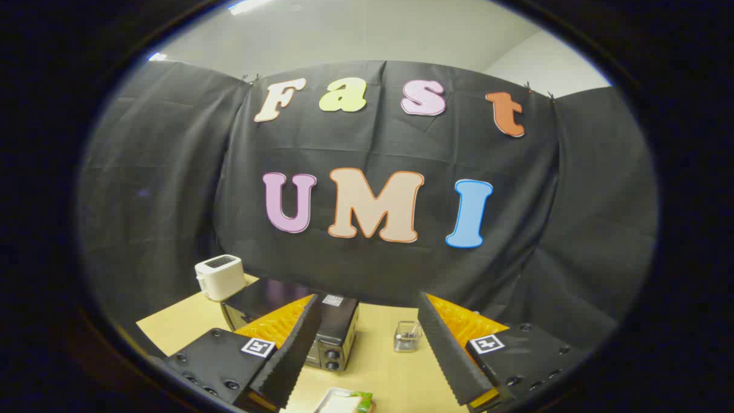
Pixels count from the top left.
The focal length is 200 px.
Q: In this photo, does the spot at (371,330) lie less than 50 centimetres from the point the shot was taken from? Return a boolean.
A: False
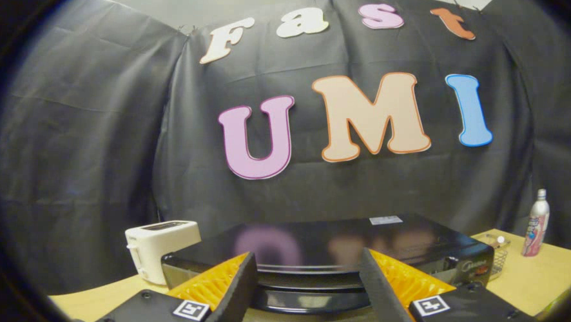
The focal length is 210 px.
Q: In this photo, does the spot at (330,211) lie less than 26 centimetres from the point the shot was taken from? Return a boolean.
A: False
